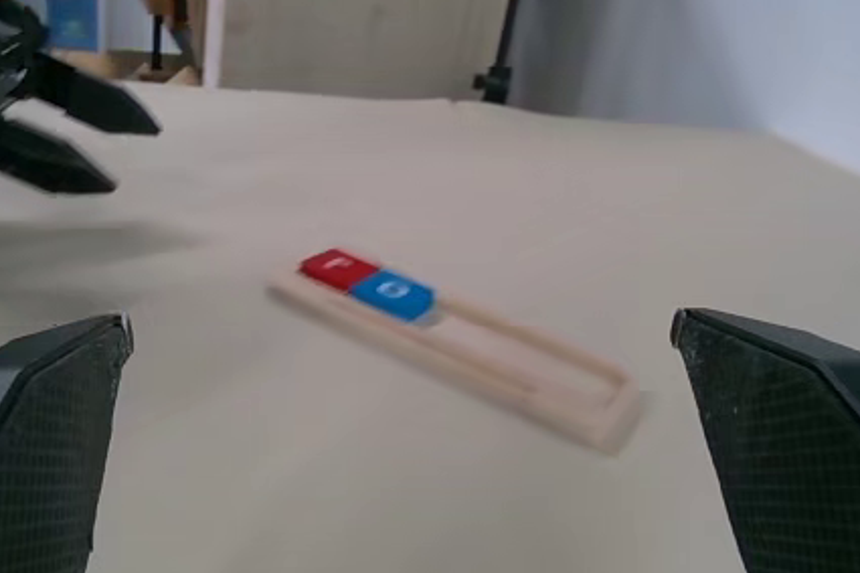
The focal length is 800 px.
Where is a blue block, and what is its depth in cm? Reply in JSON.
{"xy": [391, 292], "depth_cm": 37.0}
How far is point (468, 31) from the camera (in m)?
1.058
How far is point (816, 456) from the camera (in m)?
0.074
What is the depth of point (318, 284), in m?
0.379
